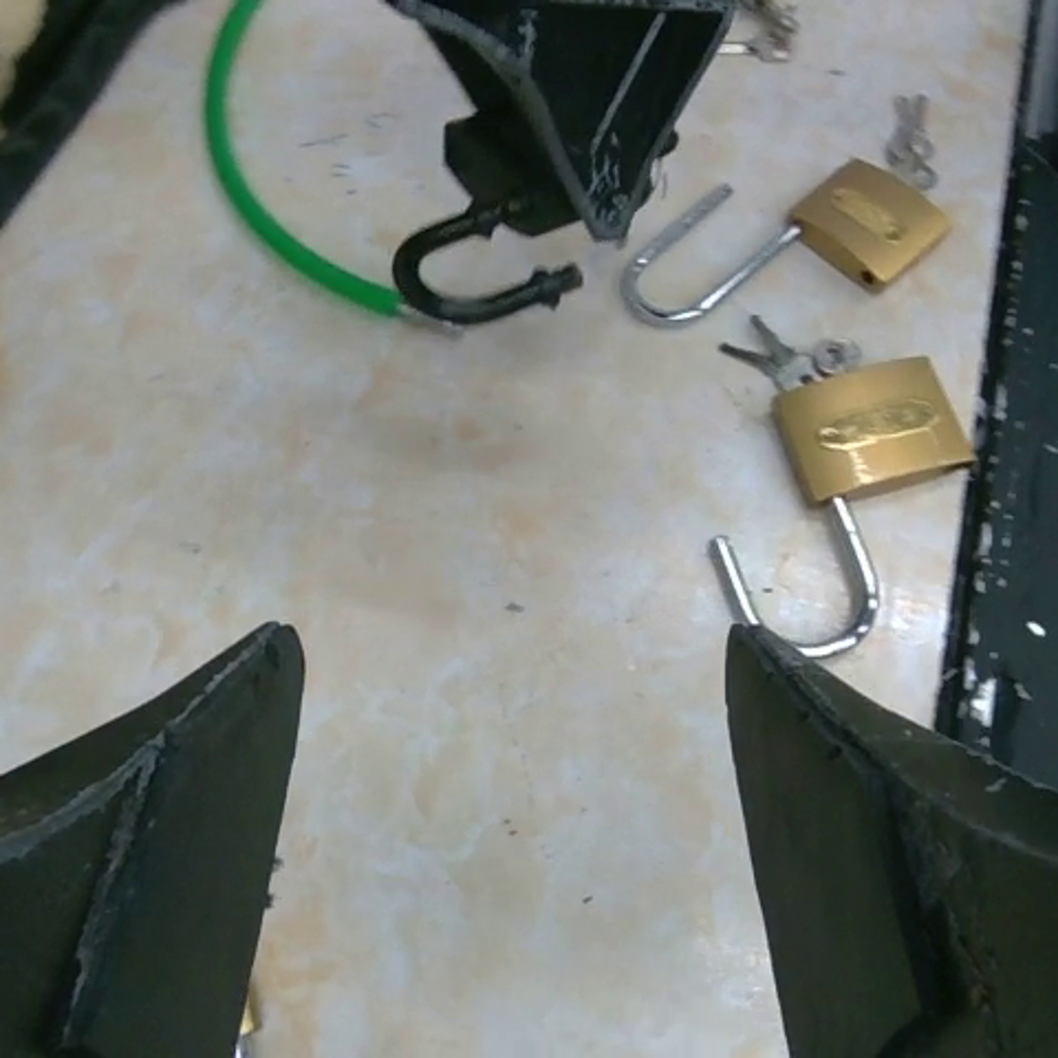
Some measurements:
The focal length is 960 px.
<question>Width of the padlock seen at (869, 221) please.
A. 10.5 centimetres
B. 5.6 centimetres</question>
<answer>B</answer>
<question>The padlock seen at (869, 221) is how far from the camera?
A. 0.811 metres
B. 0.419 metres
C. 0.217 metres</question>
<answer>B</answer>
